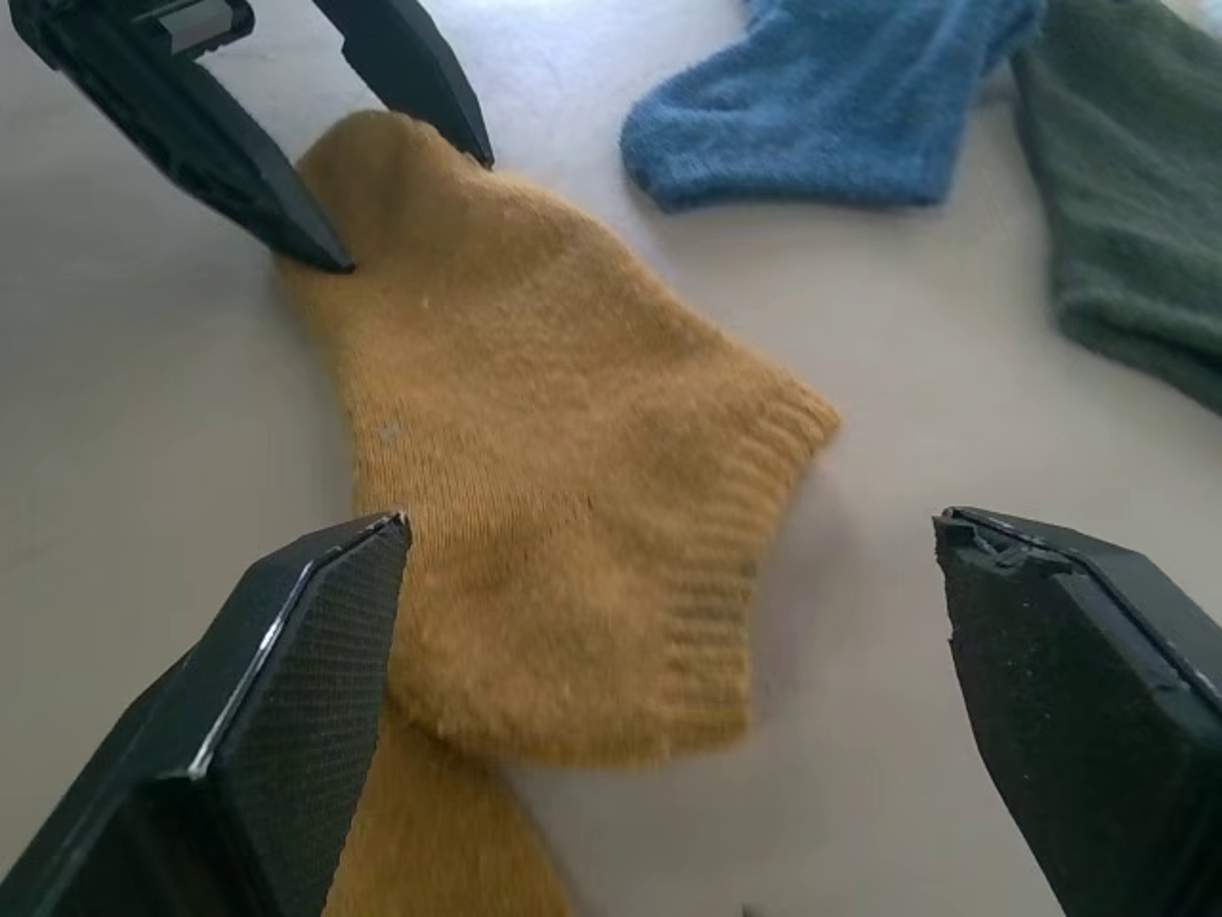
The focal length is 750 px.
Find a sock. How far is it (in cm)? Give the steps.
Pixel: (842, 96)
Opposite edges: (635, 107), (971, 99)
Span in the image = √((971 − 635)² + (107 − 99)²) = 336 px
Real span ≈ 9.1 cm
Depth = focal length × real span ÷ span in the image = 750 × 9.1 ÷ 336 = 20.3 cm
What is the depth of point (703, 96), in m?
0.221
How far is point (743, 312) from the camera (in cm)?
17.8
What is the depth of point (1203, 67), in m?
0.202
